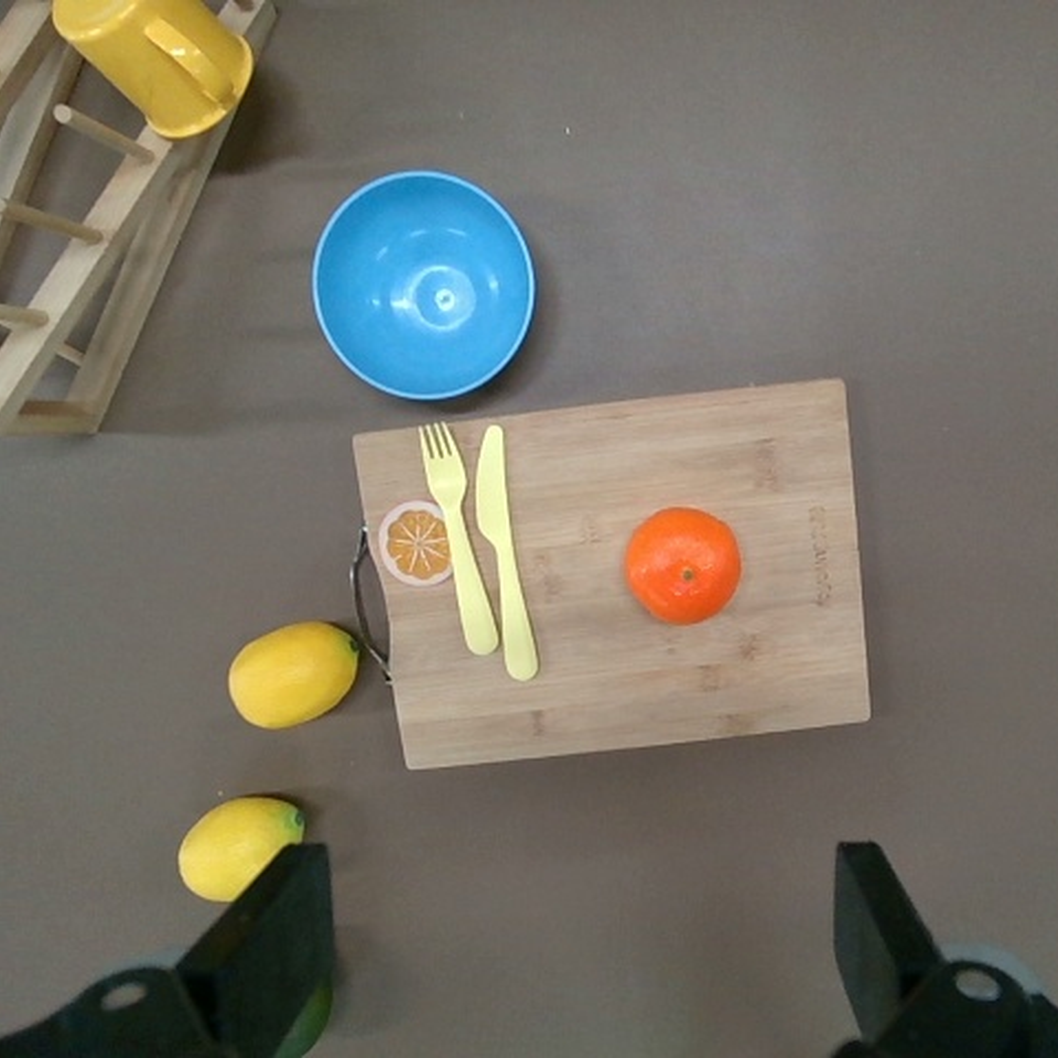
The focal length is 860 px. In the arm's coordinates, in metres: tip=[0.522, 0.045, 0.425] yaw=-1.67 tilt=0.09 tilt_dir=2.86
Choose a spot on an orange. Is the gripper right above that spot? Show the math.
Orange: at (682, 563)
Spot straight below the gripper: (634, 521)
Gap right in the picture: about 0.030 m
Gap up in the picture: about -0.017 m
Picture right, in the arm's axes = (cos(yaw), sin(yaw)) = (cos(-1.67), sin(-1.67)) = (-0.099, -0.995)
Picture up, in the arm's axes = (-sin(yaw), cos(yaw)) = (0.995, -0.099)
Move = gap right * picture right + gap up * picture up = 0.030 * (-0.099, -0.995) + (-0.017) * (0.995, -0.099) = (-0.020, -0.028) m
Goal = tip + move = (0.522, 0.045) + (-0.020, -0.028) = (0.502, 0.017) m
Distance to move = sqrt((-0.020)^2 + (-0.028)^2) = 0.034 m
Lined up (within 0.02 m)? 0.034 >= 0.02, so no
